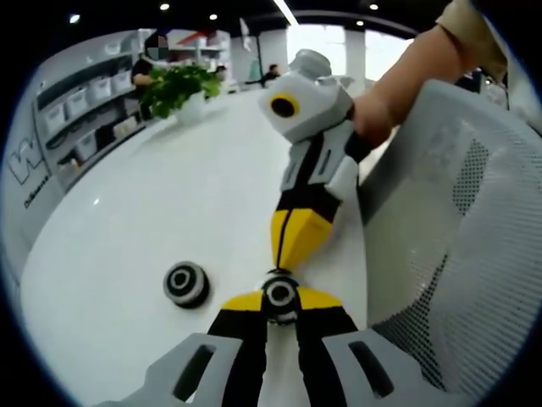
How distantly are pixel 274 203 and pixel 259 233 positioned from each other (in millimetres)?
49

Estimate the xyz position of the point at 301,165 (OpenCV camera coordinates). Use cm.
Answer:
(2.1, -3.8, 15.6)

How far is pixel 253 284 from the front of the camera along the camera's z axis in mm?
149

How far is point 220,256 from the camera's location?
0.565 feet

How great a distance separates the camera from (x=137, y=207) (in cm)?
24.8

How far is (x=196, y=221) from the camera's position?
21.2cm

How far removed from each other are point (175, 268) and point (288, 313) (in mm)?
107

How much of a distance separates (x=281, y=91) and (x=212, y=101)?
57.64 inches

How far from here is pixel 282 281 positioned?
0.420 feet

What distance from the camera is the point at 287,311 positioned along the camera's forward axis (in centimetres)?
11.4

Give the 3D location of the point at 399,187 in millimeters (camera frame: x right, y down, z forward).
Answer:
(147, -25, 182)

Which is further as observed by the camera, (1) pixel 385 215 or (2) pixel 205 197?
(2) pixel 205 197

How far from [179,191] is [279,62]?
5200 mm

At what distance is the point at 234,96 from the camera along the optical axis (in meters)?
1.257

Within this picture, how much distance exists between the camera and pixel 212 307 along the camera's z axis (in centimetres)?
13.3

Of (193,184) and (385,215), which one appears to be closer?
(385,215)

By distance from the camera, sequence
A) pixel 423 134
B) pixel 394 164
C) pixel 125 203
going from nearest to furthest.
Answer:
pixel 423 134
pixel 394 164
pixel 125 203

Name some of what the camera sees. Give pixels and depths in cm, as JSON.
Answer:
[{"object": "wheel", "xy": [281, 294], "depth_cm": 12.6}]
